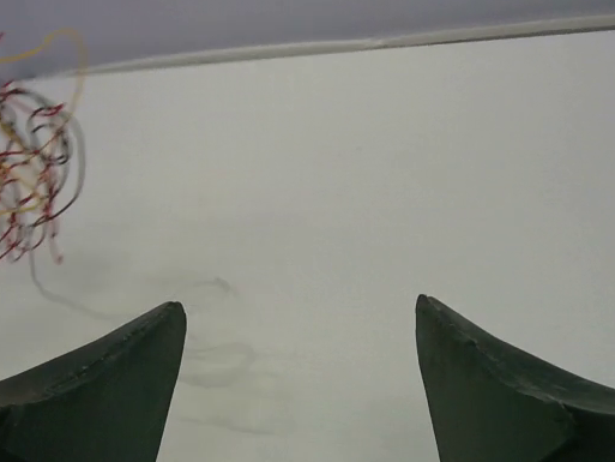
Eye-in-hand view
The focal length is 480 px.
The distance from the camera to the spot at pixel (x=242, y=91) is 60.2 cm.
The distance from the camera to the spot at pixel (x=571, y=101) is 43.1 cm.
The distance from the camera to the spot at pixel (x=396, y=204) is 39.2 cm.
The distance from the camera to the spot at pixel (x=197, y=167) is 50.4 cm.
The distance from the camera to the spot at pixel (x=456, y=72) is 51.2 cm.
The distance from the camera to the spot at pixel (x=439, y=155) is 42.2 cm.
